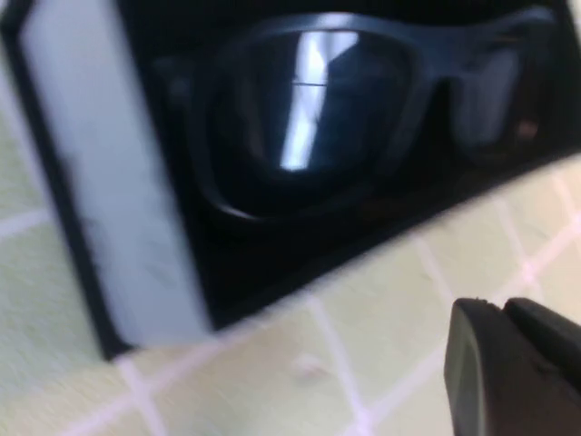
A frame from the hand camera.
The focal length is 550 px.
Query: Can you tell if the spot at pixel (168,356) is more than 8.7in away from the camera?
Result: No.
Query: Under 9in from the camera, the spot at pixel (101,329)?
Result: Yes.
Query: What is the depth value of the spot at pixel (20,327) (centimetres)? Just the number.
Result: 9.7
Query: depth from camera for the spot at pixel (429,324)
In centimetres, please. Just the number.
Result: 15.2
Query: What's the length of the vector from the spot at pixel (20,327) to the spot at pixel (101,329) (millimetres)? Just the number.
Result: 14
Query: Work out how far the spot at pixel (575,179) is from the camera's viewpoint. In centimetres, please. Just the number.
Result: 21.1
